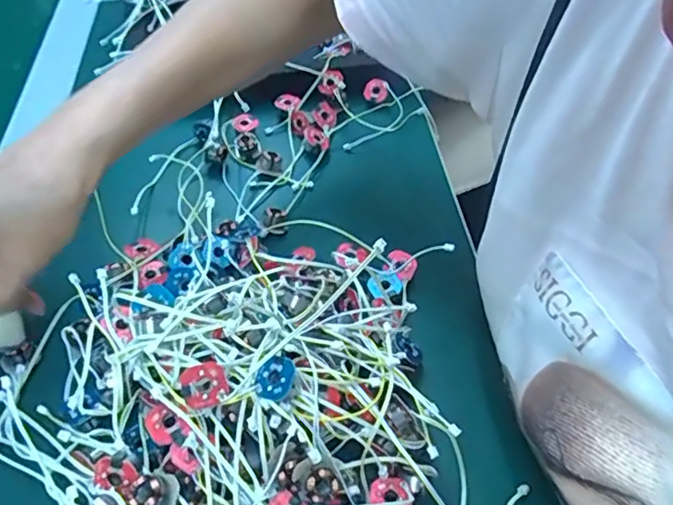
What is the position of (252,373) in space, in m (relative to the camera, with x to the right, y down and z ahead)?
(-0.037, 0.054, 0.253)

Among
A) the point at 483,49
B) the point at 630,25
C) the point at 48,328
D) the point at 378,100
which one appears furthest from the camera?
the point at 378,100

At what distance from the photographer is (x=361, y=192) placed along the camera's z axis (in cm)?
42.6

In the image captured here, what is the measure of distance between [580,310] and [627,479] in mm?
63

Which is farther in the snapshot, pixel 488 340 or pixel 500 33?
pixel 488 340

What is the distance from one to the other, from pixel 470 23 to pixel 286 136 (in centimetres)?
21.7

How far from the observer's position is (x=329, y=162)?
0.444 m

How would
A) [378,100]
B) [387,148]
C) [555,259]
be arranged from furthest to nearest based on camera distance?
[378,100], [387,148], [555,259]

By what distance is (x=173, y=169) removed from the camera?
1.361 feet

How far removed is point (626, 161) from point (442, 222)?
7.72 inches

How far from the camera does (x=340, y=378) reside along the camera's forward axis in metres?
0.264

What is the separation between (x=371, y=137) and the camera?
0.445 metres

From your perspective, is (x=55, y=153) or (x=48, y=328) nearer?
(x=55, y=153)

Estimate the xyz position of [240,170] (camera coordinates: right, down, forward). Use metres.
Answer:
(-0.072, -0.062, 0.429)

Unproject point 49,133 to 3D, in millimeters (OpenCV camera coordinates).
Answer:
(-138, -58, 274)

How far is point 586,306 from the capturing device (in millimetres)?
222

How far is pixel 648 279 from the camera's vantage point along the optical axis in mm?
199

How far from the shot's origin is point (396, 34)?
1.002 feet

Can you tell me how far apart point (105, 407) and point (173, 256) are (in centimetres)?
9.8

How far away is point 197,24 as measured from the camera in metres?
0.317

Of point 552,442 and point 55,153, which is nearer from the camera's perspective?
point 552,442

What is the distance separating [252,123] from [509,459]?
0.990 feet

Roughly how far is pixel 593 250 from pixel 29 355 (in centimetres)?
28.8
